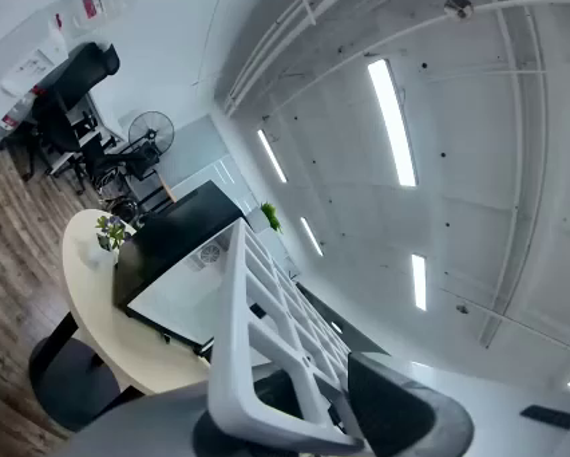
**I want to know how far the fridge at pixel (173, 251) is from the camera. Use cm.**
57.4 cm

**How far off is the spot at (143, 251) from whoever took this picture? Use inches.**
25.1 in

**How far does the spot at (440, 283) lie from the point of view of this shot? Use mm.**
2926 mm

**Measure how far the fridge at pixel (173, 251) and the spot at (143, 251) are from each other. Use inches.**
6.4 in

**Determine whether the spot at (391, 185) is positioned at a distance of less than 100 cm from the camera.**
no

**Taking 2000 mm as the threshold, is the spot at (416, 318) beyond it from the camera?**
yes

